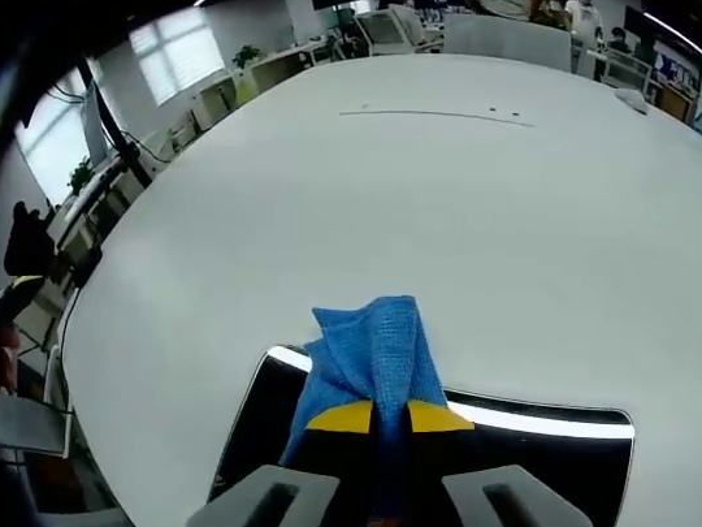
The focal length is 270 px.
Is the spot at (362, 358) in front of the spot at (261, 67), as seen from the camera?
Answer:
yes
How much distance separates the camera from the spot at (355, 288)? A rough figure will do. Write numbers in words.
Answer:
one hundred seventy-nine millimetres
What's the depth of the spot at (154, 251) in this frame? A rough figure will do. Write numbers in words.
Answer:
two hundred ninety-two millimetres
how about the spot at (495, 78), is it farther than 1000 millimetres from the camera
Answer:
no
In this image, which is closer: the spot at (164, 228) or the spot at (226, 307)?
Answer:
the spot at (226, 307)
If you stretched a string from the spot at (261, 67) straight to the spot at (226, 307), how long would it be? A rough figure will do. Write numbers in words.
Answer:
four thousand one hundred thirty-seven millimetres
